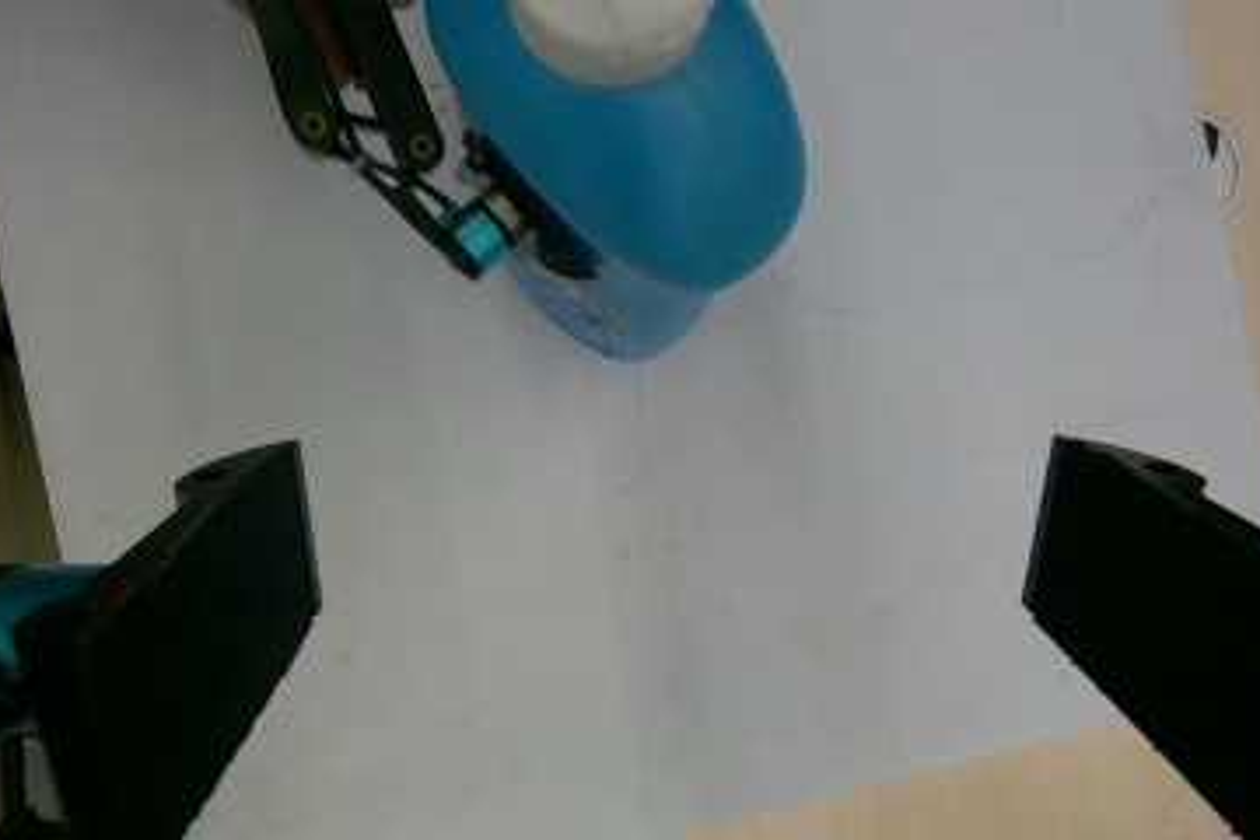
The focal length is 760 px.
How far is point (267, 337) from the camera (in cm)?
30.2
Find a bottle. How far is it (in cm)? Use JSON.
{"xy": [635, 145], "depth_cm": 12.7}
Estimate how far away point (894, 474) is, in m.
0.313
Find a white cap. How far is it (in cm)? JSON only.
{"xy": [610, 43], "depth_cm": 11.0}
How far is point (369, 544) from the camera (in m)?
0.301
